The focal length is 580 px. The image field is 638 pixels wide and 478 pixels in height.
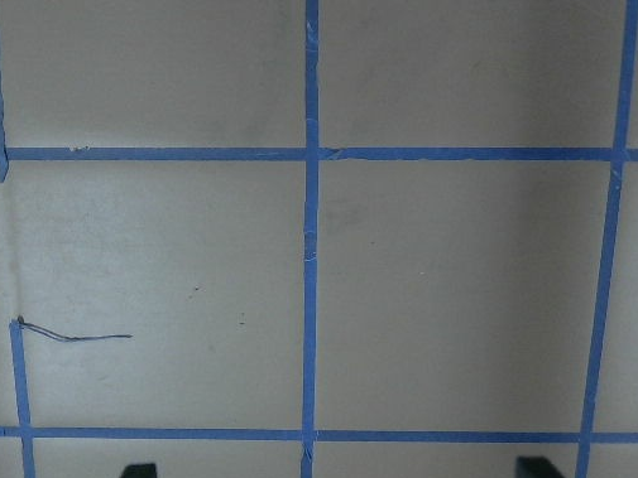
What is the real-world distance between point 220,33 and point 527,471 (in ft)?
1.292

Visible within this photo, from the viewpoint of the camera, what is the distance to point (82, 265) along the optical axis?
472mm

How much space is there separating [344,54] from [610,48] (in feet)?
0.666

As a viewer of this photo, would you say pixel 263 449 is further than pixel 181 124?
Yes

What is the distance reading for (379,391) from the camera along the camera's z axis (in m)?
0.498

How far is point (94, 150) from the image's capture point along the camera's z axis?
0.458 meters

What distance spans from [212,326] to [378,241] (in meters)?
0.154

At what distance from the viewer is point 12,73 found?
446mm

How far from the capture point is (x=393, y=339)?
49.1 centimetres

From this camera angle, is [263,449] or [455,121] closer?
[455,121]

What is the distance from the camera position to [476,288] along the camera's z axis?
1.594 ft

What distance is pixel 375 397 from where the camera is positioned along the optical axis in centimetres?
49.9

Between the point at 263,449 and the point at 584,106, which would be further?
the point at 263,449

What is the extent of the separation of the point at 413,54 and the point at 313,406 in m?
0.299

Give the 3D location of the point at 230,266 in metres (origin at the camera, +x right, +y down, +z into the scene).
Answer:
(-0.073, 0.023, 0.476)

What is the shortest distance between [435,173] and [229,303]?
0.648ft

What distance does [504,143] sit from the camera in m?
0.467

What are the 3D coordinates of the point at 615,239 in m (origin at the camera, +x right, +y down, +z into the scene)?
(0.240, 0.000, 0.482)

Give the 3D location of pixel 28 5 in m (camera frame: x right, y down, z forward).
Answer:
(-0.220, -0.177, 0.439)

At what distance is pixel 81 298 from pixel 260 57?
9.61 inches

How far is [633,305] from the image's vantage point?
0.492m
